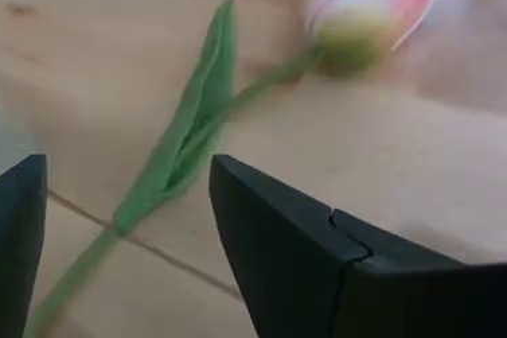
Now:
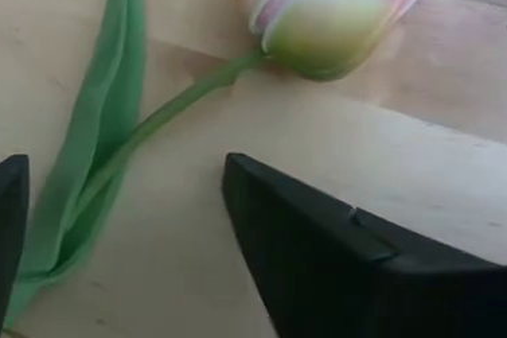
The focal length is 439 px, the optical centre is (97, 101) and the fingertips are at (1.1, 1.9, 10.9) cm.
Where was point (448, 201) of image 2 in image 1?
[463, 164]
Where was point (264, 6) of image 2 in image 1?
[310, 19]
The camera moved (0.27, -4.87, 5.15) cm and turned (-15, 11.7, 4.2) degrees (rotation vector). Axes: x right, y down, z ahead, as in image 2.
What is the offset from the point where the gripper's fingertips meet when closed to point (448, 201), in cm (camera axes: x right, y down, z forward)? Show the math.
Same point in image 1: (463, 164)
Lens distortion: small
Without the rotation = (463, 164) rotated by (15, -11.7, -4.2) degrees = (332, 27)
Parallax in y = 27 - 201 = -174 px
Pixels from centre = 27 - 101 = -74 px
Depth = (focal length * move down - pixels from centre * move ahead) / parallax = (439 * (-4.87) - (-74) * 5.15) / (-174) = (-2137.93 - (-381.1)) / (-174) = -1756.83 / (-174) = 10.1 cm
Right of the camera = (x - centre x) * depth / focal length = (448 - 97) * 10.1 / 439 = 8.1 cm
Down from the camera = (y - centre y) * depth / focal length = (201 - 101) * 10.1 / 439 = 2.3 cm
From the fingertips = (right, down, depth) - fingertips = (8.1, 2.3, 10.1) - (1.1, 1.9, 10.9) = (7.0, 0.4, -0.8) cm
Between the fingers? no
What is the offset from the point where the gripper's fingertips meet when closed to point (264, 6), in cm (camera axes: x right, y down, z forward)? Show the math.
Same point in image 1: (310, 19)
Lens distortion: small
Without the rotation = (310, 19) rotated by (15, -11.7, -4.2) degrees = (211, -111)
Parallax in y = -111 - 6 = -117 px
Pixels from centre = -111 - 101 = -212 px
Depth = (focal length * move down - pixels from centre * move ahead) / parallax = (439 * (-4.87) - (-212) * 5.15) / (-117) = (-2137.93 - (-1091.8)) / (-117) = -1046.13 / (-117) = 8.9 cm
Right of the camera = (x - centre x) * depth / focal length = (264 - 97) * 8.9 / 439 = 3.4 cm
Down from the camera = (y - centre y) * depth / focal length = (6 - 101) * 8.9 / 439 = -1.9 cm
From the fingertips = (right, down, depth) - fingertips = (3.4, -1.9, 8.9) - (1.1, 1.9, 10.9) = (2.3, -3.8, -2.0) cm
Between the fingers? no
